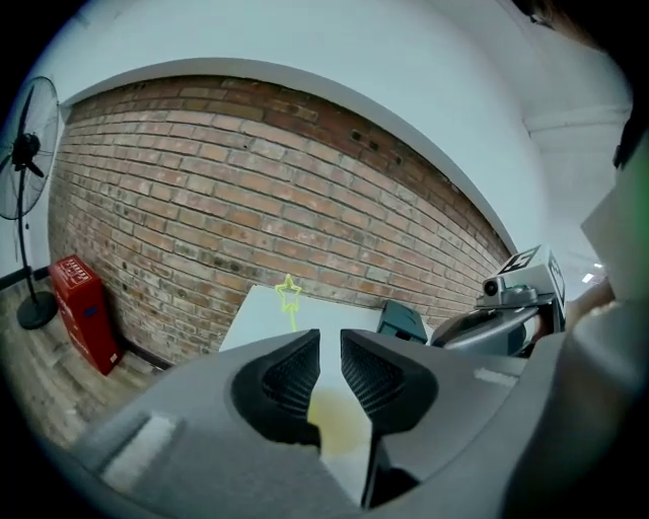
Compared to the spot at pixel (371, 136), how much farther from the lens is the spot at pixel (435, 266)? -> 204 mm
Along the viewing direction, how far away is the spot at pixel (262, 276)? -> 514 mm
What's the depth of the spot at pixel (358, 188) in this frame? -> 510 mm
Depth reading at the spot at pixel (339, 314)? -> 517 mm
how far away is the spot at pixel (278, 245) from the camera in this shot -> 501 mm
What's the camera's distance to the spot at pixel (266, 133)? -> 403 mm
